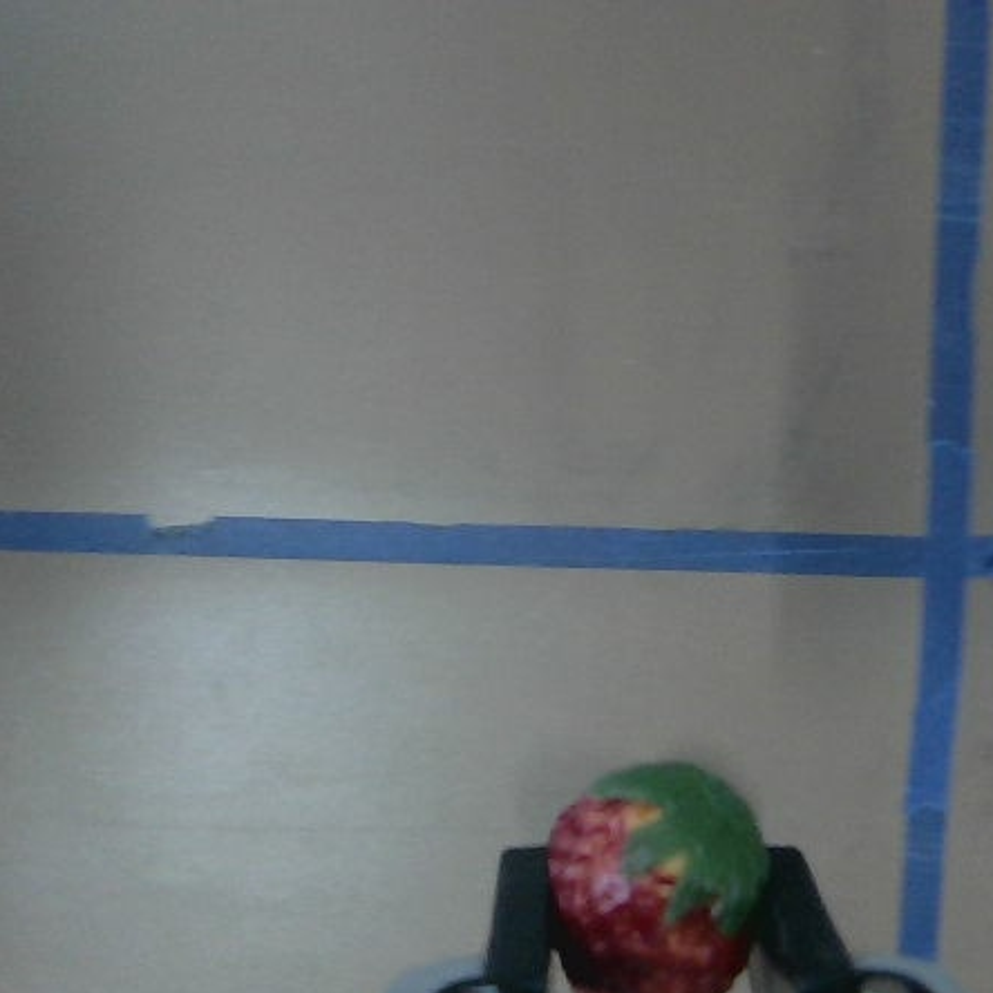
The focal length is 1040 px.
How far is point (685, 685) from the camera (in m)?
0.251
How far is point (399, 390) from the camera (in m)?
0.245
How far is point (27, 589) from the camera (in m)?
0.255
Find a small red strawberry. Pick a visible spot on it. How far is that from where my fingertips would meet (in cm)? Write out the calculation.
Where the fingertips would meet: pixel (649, 914), depth ~ 16.0 cm
Small red strawberry: pixel (654, 855), depth ~ 13.6 cm
Ahead = object depth - fingertip depth = 13.6 - 16.0 = -2.4 cm
Right of the fingertips ~ -0.1 cm
Down from the fingertips ~ -1.7 cm
Distance = sqrt(ahead**2 + right**2 + down**2) = sqrt((-2.4)**2 + (-0.1)**2 + (-1.7)**2) = 2.9 cm
